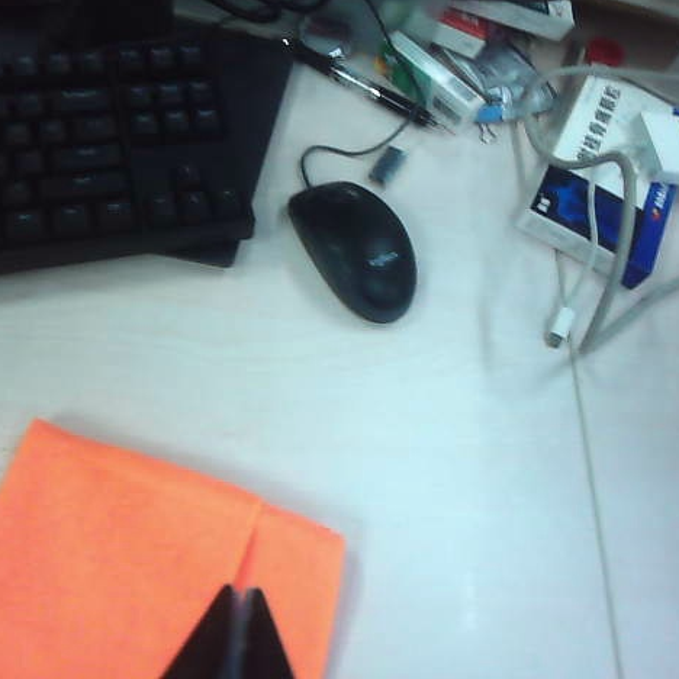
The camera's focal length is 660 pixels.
Question: In the approach direction, what's the distance between the fingertips and the rag? Roughly is fine.
Answer: 157 mm from the fingertips.

Question: Work out how far the gripper fingertips are from the black keyboard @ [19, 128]. Roughly is fine.
Answer: Distance is 365 mm.

Question: What's the sideways correction so the jaws line up with the rag? Roughly is fine.
Answer: Close to 80 mm to the left.

